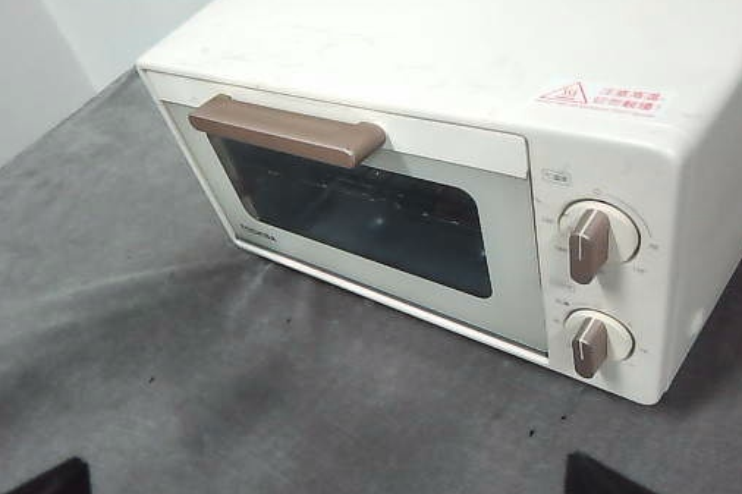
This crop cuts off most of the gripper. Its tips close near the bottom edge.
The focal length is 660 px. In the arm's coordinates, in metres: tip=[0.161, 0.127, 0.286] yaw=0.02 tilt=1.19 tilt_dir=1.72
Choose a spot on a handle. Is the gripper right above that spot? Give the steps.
Handle: at (333, 142)
Going straight down, the gripper lands: below the image
Error right in the image: about -0.018 m
Error up in the image: about 0.243 m
Image right, in the arm's axes = (cos(yaw), sin(yaw)) = (cos(0.02), sin(0.02)) = (1.000, 0.020)
Image up, in the arm's axes = (-sin(yaw), cos(yaw)) = (-0.020, 1.000)
Move = error right * image right + error up * image up = -0.018 * (1.000, 0.020) + 0.243 * (-0.020, 1.000) = (-0.023, 0.243) m
Goal = tip + move = (0.161, 0.127) + (-0.023, 0.243) = (0.138, 0.370) m
Distance to move = sqrt((-0.023)^2 + 0.243^2) = 0.244 m
Lined up (within 0.02 m)? 0.244 >= 0.02, so no
